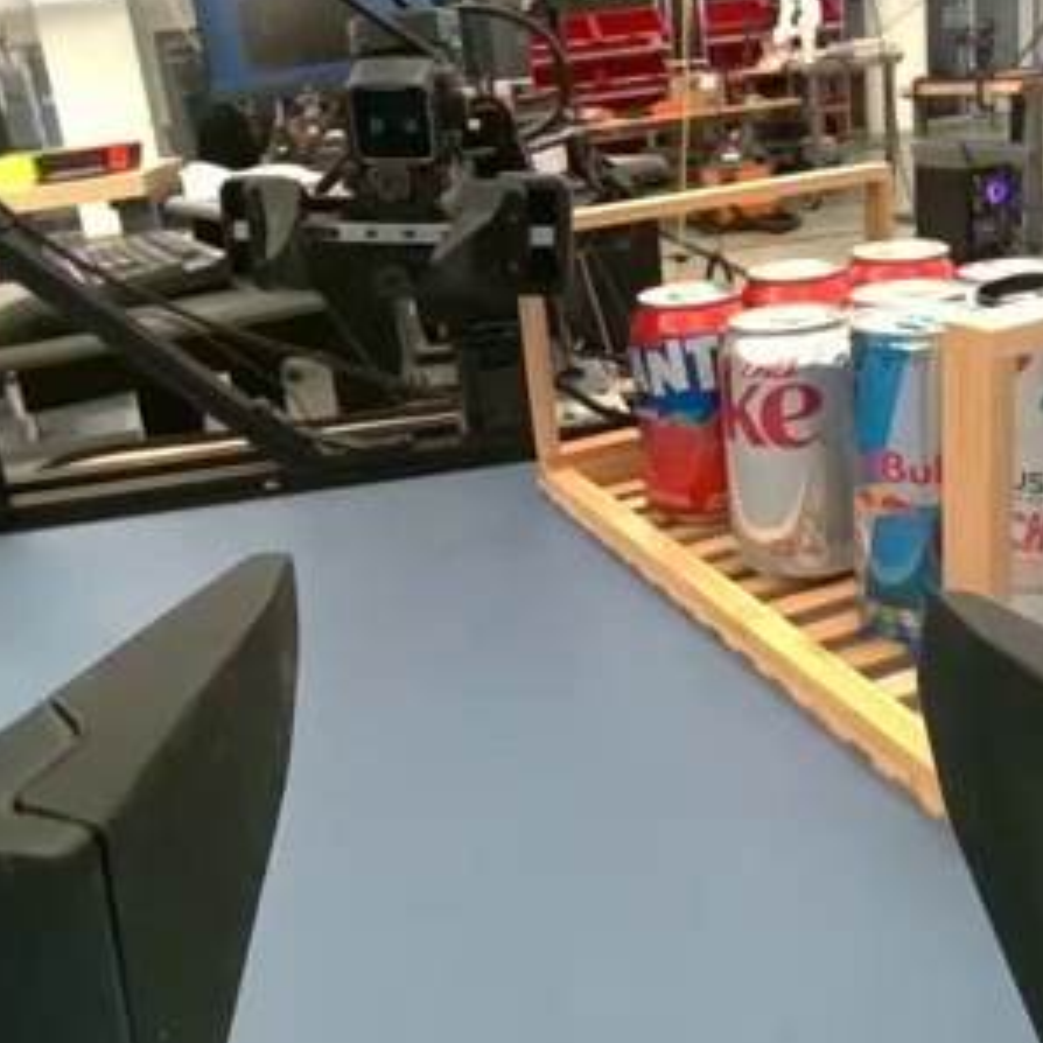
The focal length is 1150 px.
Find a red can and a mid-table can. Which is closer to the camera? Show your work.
Red can: at (803, 281), depth ≈ 55.4 cm
Mid-table can: at (894, 334), depth ≈ 42.8 cm
Comparison: 42.8 < 55.4
Answer: mid-table can
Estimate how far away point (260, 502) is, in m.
0.752
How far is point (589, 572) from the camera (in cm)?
58.9
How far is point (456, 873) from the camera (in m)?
0.372
